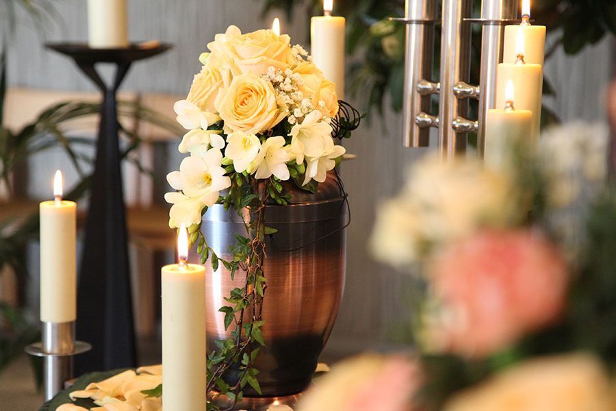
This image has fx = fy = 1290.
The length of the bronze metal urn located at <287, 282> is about 0.25 meters.
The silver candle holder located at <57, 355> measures 0.09 meters across.
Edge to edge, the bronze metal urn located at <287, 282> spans 0.16 meters.
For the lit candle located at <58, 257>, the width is 0.05 meters.
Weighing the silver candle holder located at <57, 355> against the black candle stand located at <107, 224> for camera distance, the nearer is the silver candle holder.
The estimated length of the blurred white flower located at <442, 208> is 0.11 meters.
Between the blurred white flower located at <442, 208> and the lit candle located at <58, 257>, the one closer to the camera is the blurred white flower.
